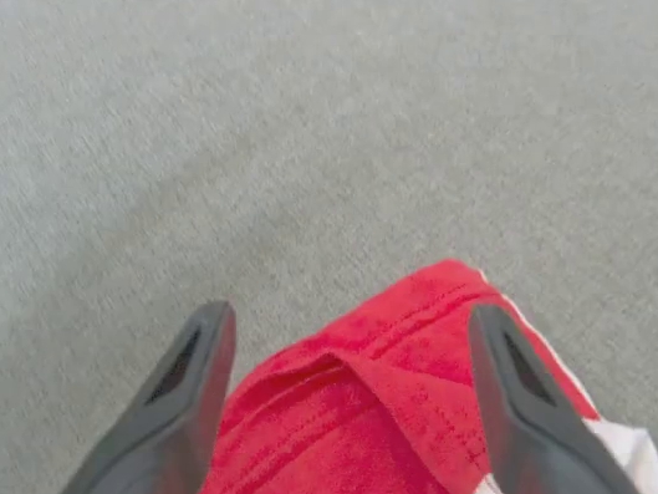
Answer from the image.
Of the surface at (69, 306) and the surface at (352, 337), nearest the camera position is the surface at (352, 337).
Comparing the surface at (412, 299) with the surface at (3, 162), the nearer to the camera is the surface at (412, 299).
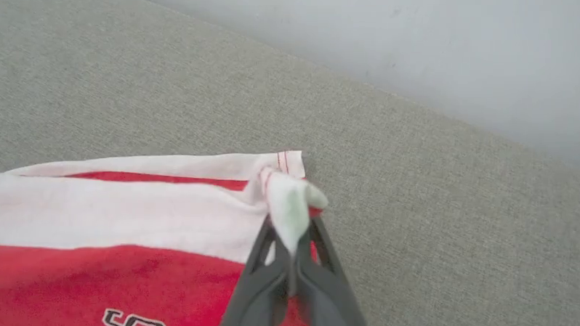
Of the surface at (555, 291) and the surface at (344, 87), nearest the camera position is the surface at (555, 291).
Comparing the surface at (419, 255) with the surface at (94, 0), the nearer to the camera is the surface at (419, 255).
